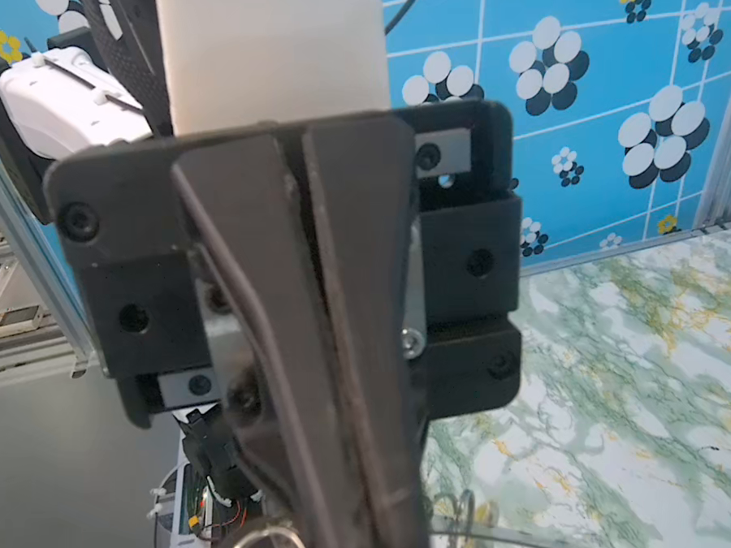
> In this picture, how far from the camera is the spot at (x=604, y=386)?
I'd estimate 0.657m.
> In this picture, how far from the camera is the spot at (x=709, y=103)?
I'd estimate 0.821m.
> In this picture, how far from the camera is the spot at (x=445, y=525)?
I'd estimate 0.542m.
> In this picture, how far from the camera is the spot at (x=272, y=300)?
I'd estimate 0.080m.
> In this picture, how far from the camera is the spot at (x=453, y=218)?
I'd estimate 0.130m.
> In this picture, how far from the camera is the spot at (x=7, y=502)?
I'd estimate 0.617m.
